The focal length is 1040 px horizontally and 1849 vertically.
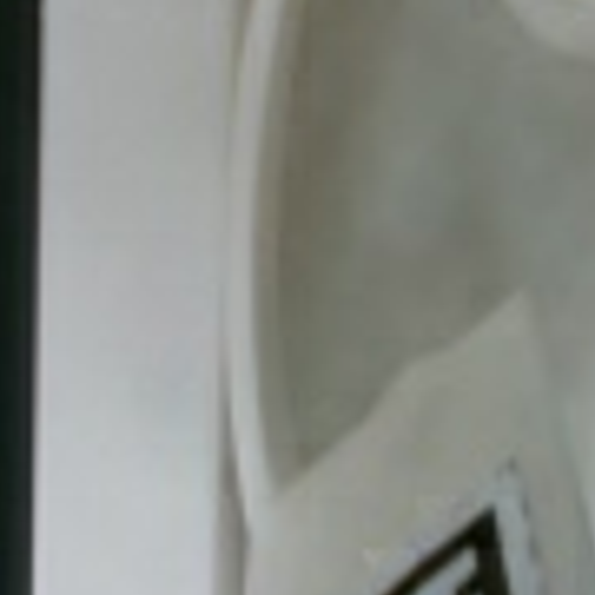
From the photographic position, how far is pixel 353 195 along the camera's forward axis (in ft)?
0.46

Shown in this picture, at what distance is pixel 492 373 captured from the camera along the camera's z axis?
120mm

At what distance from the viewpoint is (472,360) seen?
0.12 m

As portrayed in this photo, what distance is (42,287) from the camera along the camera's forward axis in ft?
0.41

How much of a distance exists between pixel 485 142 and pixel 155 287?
0.04m

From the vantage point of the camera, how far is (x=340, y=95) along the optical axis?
0.458 ft

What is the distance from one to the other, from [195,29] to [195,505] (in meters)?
0.03

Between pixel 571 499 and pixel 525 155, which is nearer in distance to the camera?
pixel 571 499

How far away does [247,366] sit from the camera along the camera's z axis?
12.3cm

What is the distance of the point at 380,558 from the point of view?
4.37 inches

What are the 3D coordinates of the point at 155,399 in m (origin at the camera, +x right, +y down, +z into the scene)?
(-0.016, 0.007, 0.125)

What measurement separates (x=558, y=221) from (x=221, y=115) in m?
0.05

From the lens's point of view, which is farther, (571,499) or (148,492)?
(148,492)

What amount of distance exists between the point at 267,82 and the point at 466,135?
30mm

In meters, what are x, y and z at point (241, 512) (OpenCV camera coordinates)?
(-0.007, 0.015, 0.129)

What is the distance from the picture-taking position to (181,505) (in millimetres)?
126

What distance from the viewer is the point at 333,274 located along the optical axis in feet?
0.46

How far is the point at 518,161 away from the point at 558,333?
0.01m

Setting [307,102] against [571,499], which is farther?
[307,102]

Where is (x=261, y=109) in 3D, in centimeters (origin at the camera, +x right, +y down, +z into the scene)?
(-0.4, -1.2, 12.2)

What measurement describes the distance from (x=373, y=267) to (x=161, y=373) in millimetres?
31
